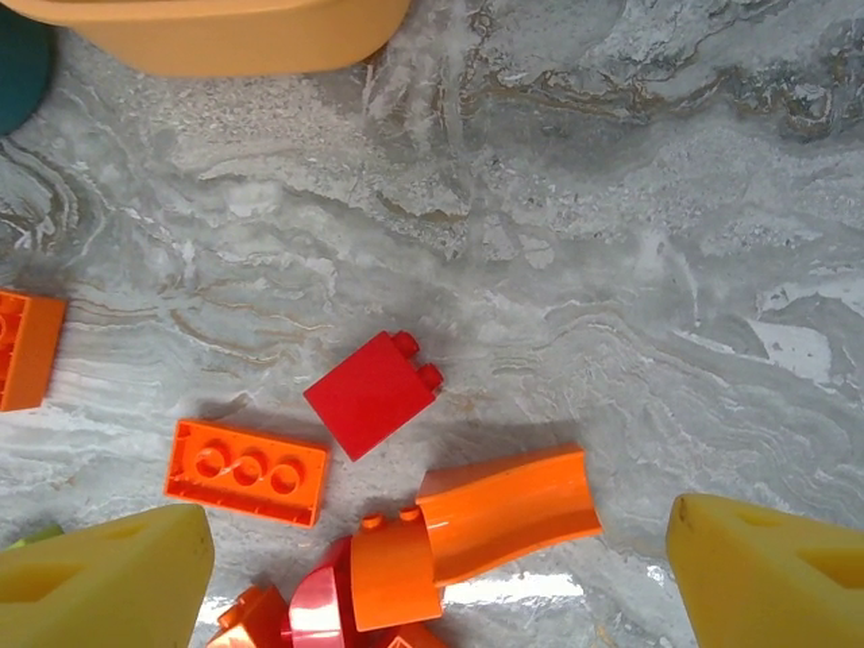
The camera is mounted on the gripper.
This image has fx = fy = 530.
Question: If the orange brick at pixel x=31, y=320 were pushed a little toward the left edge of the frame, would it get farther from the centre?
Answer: Yes.

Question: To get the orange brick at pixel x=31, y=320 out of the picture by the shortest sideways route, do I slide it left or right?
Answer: Left.

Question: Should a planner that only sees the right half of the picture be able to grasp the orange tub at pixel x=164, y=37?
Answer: No.

